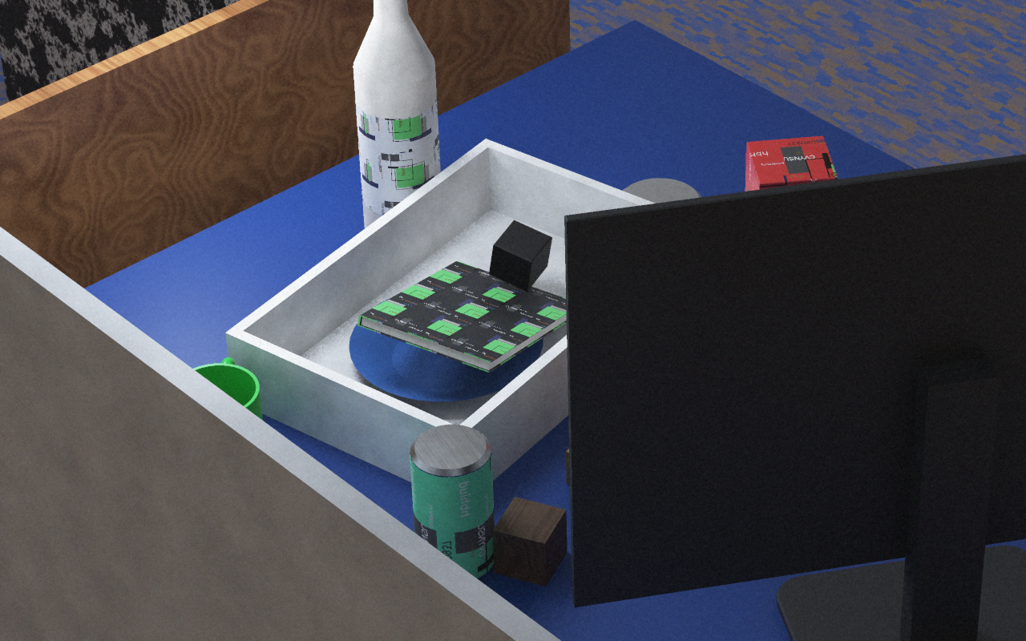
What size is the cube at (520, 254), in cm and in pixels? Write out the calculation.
Actual size ≈ 5.4 cm
Edge pixels: (508, 282), (532, 228)
Size in pixels = √((532 - 508)² + (282 - 228)²) = 59 px
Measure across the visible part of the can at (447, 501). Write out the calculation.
Actual size ≈ 6.5 cm
Edge pixels: (413, 503), (493, 500)
Size in pixels = √((493 - 413)² + (503 - 500)²) = 80 px
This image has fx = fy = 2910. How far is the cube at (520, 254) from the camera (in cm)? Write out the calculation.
Distance = focal length · actual size / size in pixels = 2910 · 5.4 / 59 = 266.3 cm
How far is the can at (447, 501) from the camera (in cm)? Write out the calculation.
Distance = focal length · actual size / size in pixels = 2910 · 6.5 / 80 = 236.4 cm
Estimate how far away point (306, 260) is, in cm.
277.7
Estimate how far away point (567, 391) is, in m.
2.556
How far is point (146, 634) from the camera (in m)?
2.192
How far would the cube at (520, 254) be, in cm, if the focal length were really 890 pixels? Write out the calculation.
Distance = focal length · actual size / size in pixels = 890 · 5.4 / 59 = 81.5 cm
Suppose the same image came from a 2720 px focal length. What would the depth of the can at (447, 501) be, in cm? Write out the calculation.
Distance = focal length · actual size / size in pixels = 2720 · 6.5 / 80 = 221.0 cm
